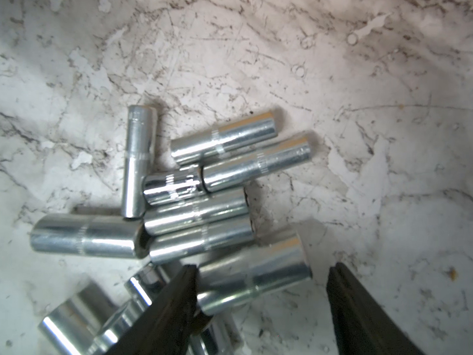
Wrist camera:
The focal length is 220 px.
The physical length of the shiny steel socket at (108, 236) comes to roughly 2.0 inches.
In reality, the silver socket at (205, 144) is 0.4 inches wide.
The shiny steel socket at (108, 236) lies at a distance from the silver socket at (205, 144) of about 2.2 inches.
At full length, the silver socket at (205, 144) measures close to 1.9 inches.
In this image, the depth of the shiny steel socket at (108, 236) is roughly 3.7 inches.
From where the picture was taken, the silver socket at (205, 144) is about 3.9 inches away.
